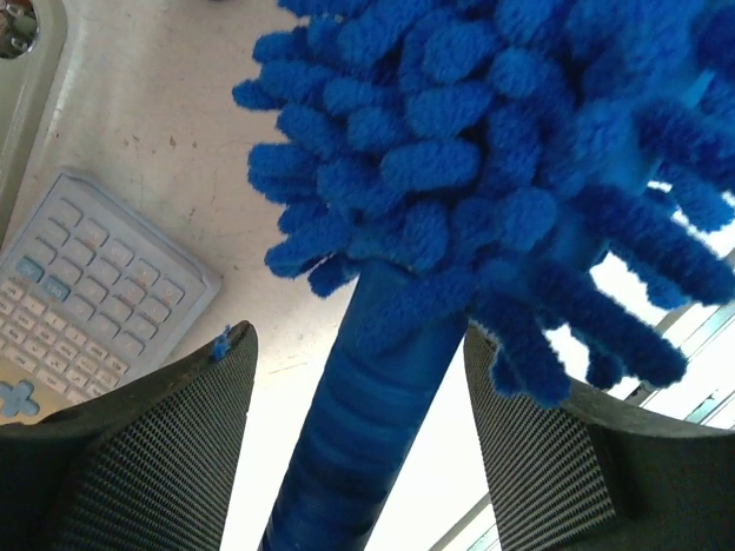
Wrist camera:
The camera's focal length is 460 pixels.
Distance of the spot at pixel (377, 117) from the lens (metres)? 0.070
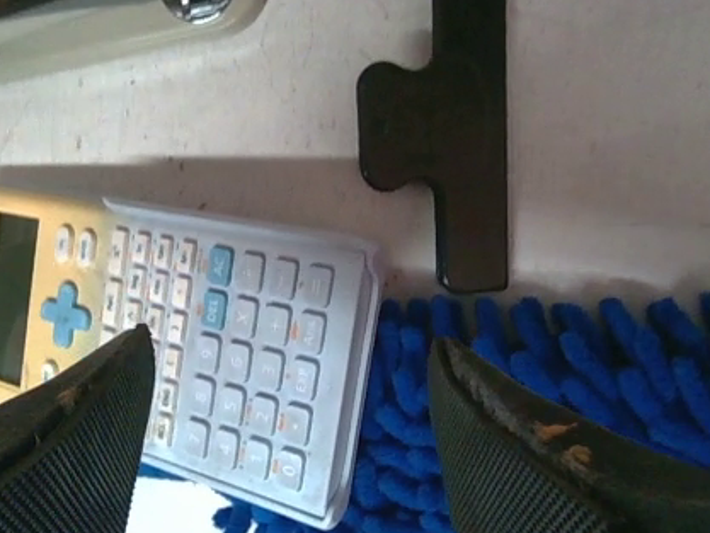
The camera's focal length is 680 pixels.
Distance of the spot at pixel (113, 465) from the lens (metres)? 0.113
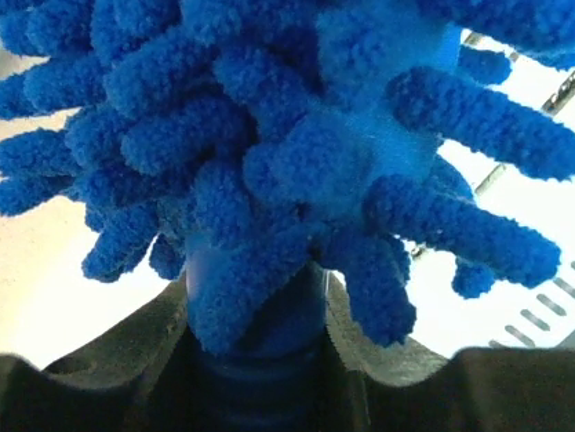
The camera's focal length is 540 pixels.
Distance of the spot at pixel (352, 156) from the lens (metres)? 0.068
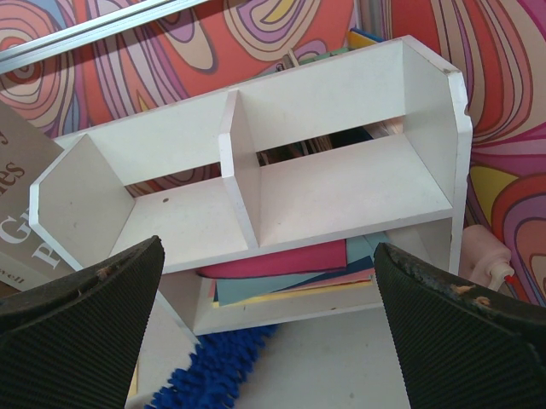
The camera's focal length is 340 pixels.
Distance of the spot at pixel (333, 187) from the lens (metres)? 0.374
